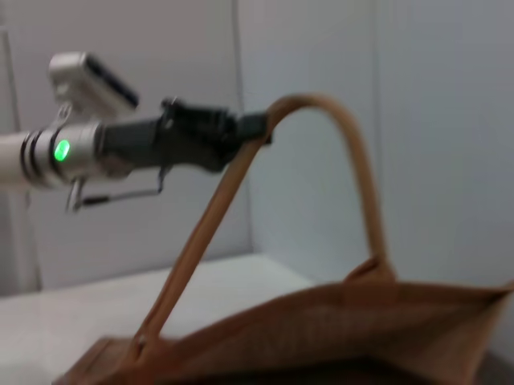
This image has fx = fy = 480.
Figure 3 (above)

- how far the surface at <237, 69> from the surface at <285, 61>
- ~18.5cm
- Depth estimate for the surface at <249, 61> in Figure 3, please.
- ~89.3cm
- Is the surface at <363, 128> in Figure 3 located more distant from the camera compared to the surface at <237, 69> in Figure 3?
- nope
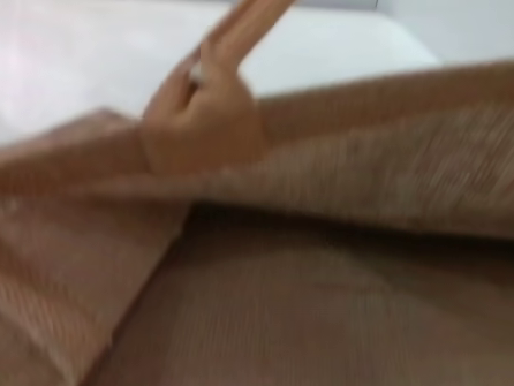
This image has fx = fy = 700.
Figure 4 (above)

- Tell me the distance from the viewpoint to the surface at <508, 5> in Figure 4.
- ~59.2cm
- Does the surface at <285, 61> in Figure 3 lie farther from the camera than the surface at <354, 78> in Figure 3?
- yep
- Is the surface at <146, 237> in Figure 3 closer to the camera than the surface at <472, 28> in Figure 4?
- nope
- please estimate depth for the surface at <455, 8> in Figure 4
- ~66.7cm
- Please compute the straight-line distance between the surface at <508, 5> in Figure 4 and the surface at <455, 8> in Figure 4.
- ~8.1cm
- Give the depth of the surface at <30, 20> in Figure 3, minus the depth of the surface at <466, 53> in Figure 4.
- 13.0cm
